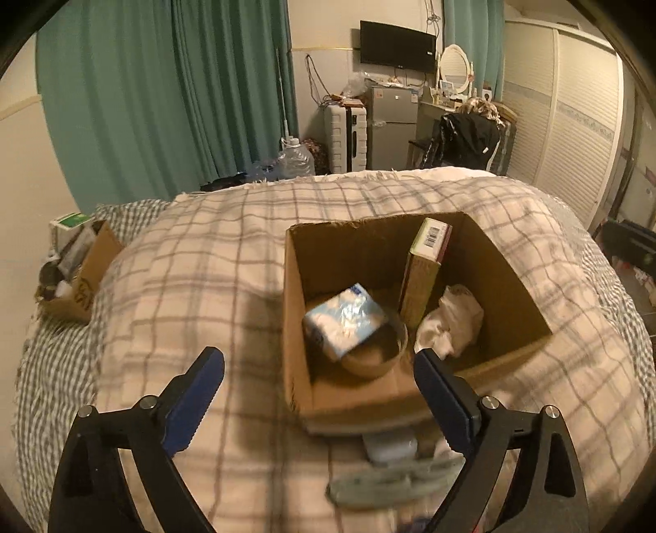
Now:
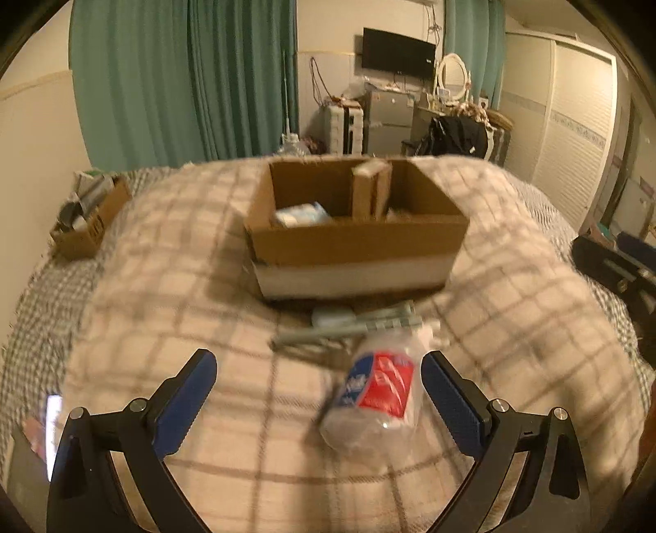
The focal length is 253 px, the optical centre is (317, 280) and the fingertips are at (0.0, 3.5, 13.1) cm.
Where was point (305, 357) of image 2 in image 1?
[368, 506]
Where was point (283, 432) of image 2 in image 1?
out of view
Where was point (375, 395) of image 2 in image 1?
out of view
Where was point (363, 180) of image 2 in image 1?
[425, 264]
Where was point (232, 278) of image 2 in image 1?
[265, 413]
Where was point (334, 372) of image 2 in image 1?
[397, 510]
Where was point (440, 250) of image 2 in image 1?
[514, 367]
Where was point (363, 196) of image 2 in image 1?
[423, 286]
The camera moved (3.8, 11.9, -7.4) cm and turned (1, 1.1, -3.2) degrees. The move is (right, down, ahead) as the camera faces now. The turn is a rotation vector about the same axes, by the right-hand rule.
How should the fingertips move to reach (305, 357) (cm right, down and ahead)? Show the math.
Same point in image 1: (368, 506)
Lens distortion: too large to triangulate
Depth by eye: about 21.1 cm
Right of the camera: about -1.0 cm
Down from the camera: about 6.7 cm
From the fingertips = (right, down, depth) - fingertips = (-1.0, 6.7, 21.1) - (0.0, 3.5, 13.1) = (-1.0, 3.2, 8.0) cm
Would the fingertips close on that exact spot? no
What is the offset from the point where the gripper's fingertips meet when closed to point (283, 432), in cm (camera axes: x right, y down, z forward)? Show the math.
Same point in image 1: out of view, so can't triangulate
Depth by eye: about 14.5 cm
Right of the camera: about -2.3 cm
Down from the camera: about 10.1 cm
From the fingertips = (right, down, depth) - fingertips = (-2.3, 10.1, 14.5) - (0.0, 3.5, 13.1) = (-2.3, 6.6, 1.4) cm
Would the fingertips close on that exact spot? no
